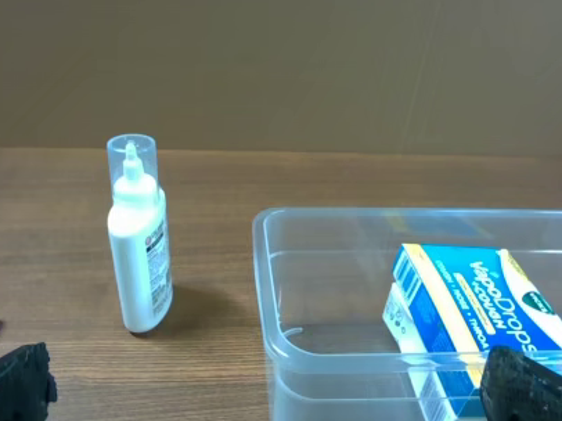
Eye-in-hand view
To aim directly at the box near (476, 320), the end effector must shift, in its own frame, down.
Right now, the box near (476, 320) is 19.6 cm from the gripper tips.
